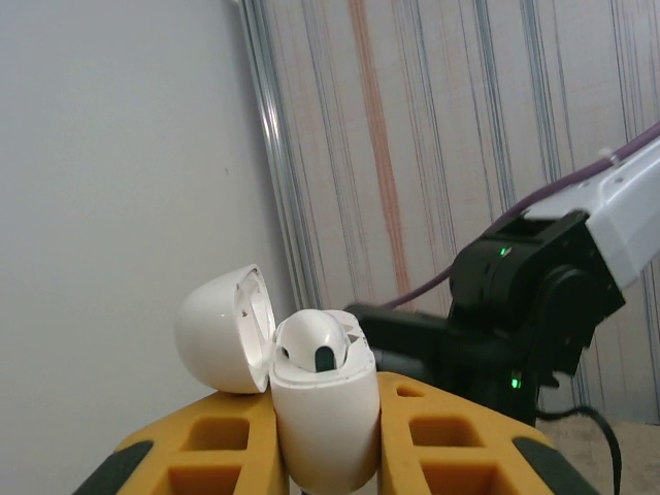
- Check which of the point at [465, 186] and the point at [237, 333] is farther from the camera. Reply in plain English.
- Checking the point at [465, 186] against the point at [237, 333], the farther from the camera turns out to be the point at [465, 186].
- Report the depth value at the case seen at [325, 423]. Reply in plain English.
- Relative to the camera, the case seen at [325, 423] sits at a depth of 6.7 cm.
- Between the point at [303, 188] and the case seen at [325, 423], what's the distance? Reply in plain English.
- A string stretched from the point at [303, 188] to the case seen at [325, 423] would measure 88.9 cm.
- how far away is the point at [73, 94] from the point at [69, 282]
Reply in plain English.
- Going straight from the point at [69, 282] to the point at [73, 94] covers 29.7 cm.
- The point at [619, 87] — depth? Reply in plain English.
- The point at [619, 87] appears at a camera distance of 60.9 cm.
- Kindly provide the distance between the point at [465, 186] and the point at [619, 87]. Reply in plain English.
- The point at [619, 87] lies at a distance from the point at [465, 186] of about 27.0 cm.
- Between the point at [69, 282] and the point at [303, 188], which is at greater depth? Reply in plain English.
- Between the point at [69, 282] and the point at [303, 188], the greater distance from the camera belongs to the point at [303, 188].
- Estimate depth: the point at [35, 339]. Reply in plain English.
- The scene depth at the point at [35, 339] is 56.3 cm.
